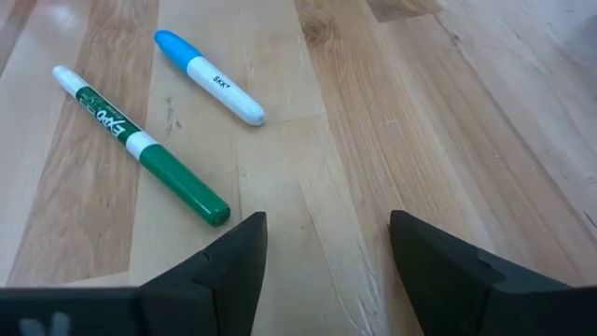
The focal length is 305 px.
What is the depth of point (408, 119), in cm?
13.6
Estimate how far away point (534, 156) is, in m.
0.121
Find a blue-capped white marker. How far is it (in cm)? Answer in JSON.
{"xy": [210, 75], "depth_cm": 14.5}
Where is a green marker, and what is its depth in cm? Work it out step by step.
Position in the image: (140, 145)
Opposite edges: (131, 154), (148, 134)
Size in the image = sqrt((148 - 131)^2 + (154 - 134)^2) = 26 px
Actual size ≈ 1.1 cm
Distance = focal length * actual size / size in the image = 305 * 1.1 / 26 = 12.9 cm
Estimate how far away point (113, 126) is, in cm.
13.5
